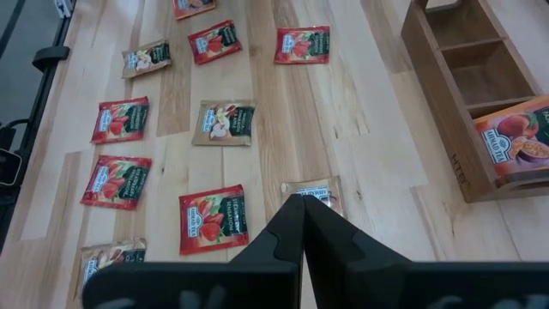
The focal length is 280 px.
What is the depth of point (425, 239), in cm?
26.8
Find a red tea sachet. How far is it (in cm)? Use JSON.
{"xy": [214, 227], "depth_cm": 29.7}
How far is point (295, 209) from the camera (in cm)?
9.1
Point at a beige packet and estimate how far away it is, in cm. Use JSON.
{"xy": [224, 124], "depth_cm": 35.0}
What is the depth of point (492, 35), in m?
0.305
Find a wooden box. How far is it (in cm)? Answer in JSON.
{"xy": [475, 77], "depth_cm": 32.3}
